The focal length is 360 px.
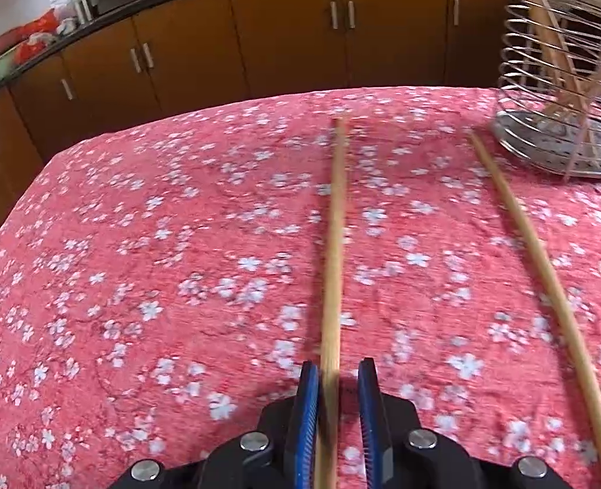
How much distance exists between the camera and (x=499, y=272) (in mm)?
144

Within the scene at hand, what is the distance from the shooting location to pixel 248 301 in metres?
0.15

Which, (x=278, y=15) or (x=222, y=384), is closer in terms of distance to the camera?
(x=222, y=384)

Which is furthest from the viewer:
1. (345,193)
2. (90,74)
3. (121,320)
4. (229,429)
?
(90,74)

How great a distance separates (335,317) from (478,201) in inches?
4.19

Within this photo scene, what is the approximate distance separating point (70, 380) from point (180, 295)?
72mm

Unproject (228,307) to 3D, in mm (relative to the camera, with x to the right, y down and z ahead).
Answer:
(-32, 27, 154)

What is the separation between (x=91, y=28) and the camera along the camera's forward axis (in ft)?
3.37

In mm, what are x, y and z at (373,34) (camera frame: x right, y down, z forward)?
(234, -755, 1104)

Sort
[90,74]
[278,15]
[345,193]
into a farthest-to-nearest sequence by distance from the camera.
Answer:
1. [90,74]
2. [278,15]
3. [345,193]

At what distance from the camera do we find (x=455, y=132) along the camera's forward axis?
0.754ft

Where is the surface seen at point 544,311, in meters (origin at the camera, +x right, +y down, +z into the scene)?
(0.104, 0.027, 0.125)

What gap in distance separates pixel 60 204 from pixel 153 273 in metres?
0.15

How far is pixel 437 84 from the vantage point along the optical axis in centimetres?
122.6

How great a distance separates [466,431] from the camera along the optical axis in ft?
0.33

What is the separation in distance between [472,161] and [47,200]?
0.34m

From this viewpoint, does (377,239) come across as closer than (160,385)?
No

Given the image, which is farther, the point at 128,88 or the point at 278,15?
the point at 128,88

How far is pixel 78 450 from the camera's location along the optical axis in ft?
0.37

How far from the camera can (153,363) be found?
0.14m

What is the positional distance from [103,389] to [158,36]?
1350mm

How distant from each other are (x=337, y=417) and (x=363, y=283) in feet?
0.20

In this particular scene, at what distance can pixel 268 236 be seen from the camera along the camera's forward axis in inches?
7.16
